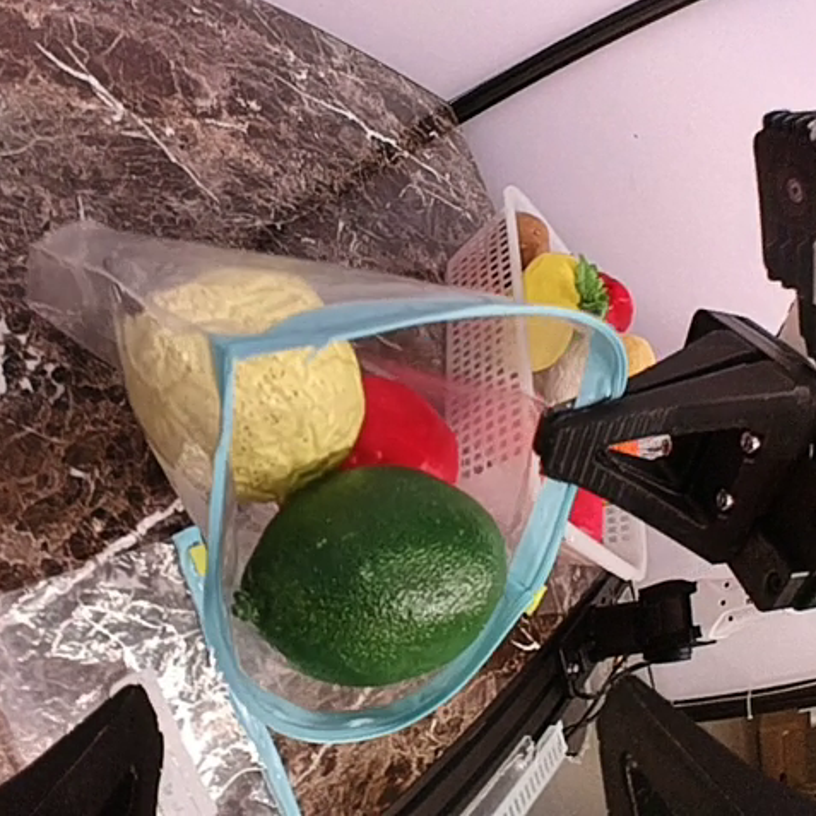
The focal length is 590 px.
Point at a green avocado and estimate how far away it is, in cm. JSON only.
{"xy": [373, 577], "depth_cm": 13.8}
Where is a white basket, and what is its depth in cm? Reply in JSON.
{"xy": [488, 260], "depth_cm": 52.0}
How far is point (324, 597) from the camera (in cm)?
13.8
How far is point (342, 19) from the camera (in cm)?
60.2
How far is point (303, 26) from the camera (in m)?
0.544
